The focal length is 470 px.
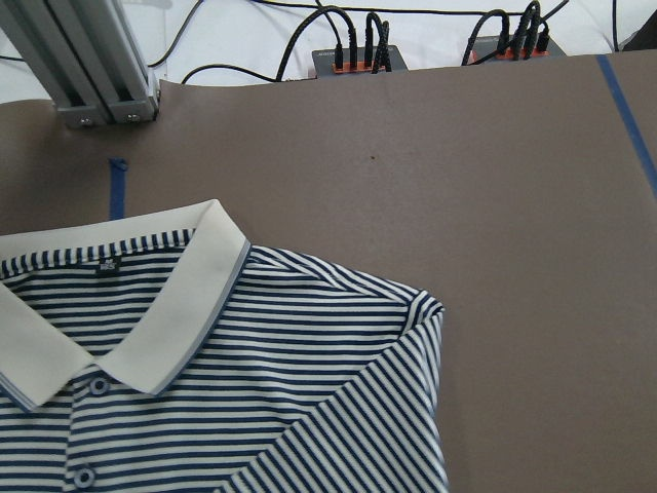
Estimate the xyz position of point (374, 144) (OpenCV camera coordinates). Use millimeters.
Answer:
(34, -78, 369)

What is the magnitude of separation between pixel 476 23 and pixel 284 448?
1.623 feet

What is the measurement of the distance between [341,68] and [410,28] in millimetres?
121

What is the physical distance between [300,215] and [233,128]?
3.49 inches

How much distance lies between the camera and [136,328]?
12.18 inches

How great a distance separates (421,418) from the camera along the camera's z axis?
285 mm

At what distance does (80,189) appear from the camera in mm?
344

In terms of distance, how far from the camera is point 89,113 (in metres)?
0.36

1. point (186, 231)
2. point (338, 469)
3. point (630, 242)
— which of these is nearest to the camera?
point (338, 469)

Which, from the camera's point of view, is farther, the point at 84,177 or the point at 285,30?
the point at 285,30

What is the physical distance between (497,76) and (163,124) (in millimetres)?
274

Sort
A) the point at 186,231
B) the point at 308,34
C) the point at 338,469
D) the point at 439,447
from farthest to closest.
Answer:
the point at 308,34 > the point at 186,231 > the point at 439,447 > the point at 338,469

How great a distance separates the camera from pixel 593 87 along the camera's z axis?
15.68 inches

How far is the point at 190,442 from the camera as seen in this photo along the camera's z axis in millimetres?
282

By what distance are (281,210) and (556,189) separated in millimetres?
211

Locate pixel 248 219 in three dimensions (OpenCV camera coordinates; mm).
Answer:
(-58, -19, 343)

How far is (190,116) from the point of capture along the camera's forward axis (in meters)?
0.37

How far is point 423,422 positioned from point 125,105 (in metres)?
0.30

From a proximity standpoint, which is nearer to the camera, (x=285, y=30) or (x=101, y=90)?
(x=101, y=90)

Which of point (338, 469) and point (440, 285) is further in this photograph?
point (440, 285)

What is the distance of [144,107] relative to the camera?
35.8 centimetres

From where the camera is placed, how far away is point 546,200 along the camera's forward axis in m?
0.36

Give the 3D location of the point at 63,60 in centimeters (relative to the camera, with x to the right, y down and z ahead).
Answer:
(-18.1, -12.6, 32.2)
